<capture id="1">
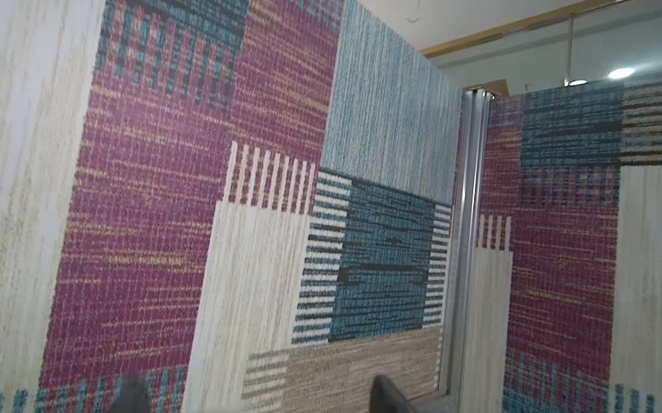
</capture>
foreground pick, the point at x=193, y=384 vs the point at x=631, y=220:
the point at x=193, y=384
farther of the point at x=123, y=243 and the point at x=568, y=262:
the point at x=568, y=262
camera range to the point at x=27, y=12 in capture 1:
8.3 inches
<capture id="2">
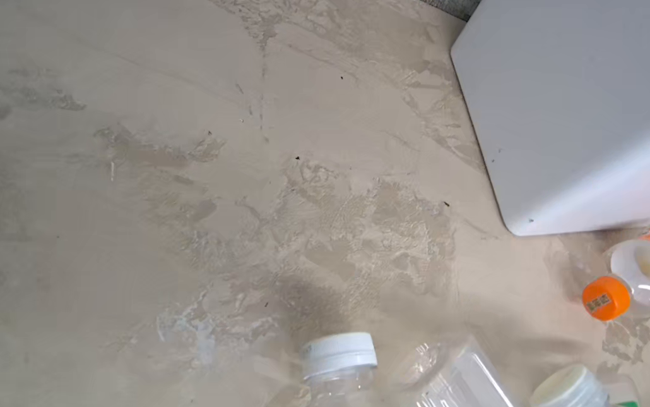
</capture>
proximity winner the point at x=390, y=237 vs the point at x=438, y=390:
the point at x=438, y=390
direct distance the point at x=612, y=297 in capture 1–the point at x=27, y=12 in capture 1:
31.2 inches
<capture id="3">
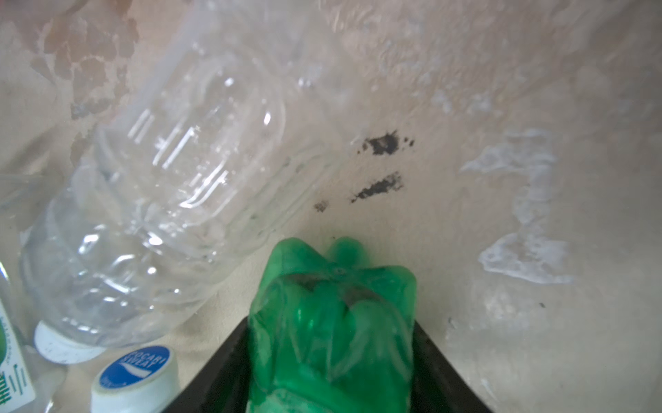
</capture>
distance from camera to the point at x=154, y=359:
4.3 inches
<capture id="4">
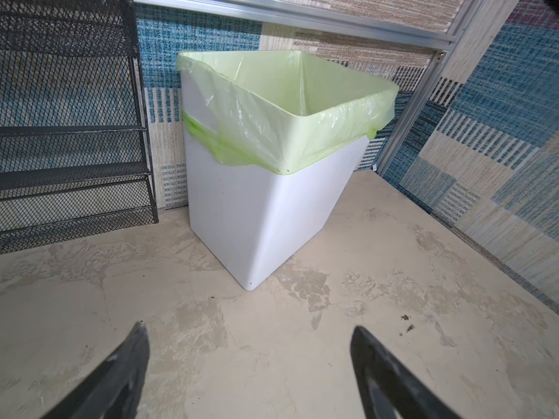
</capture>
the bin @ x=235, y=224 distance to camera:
14.3 inches
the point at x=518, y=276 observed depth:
27.0 inches
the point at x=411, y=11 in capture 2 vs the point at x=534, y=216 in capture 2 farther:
the point at x=411, y=11 in capture 2
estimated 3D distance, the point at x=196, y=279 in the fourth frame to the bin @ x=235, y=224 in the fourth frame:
5.6 inches
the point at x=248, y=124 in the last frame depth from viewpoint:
9.8 inches
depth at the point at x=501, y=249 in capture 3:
3.8 inches
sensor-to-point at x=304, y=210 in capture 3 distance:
4.5 inches
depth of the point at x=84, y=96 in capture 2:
11.4 inches
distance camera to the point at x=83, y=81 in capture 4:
12.6 inches
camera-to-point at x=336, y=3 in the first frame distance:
17.7 inches
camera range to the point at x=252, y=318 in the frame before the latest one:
2.9 inches
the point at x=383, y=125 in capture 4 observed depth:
15.4 inches
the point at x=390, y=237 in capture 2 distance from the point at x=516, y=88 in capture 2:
6.2 inches
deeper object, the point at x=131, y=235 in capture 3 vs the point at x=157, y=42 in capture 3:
the point at x=157, y=42 in capture 3
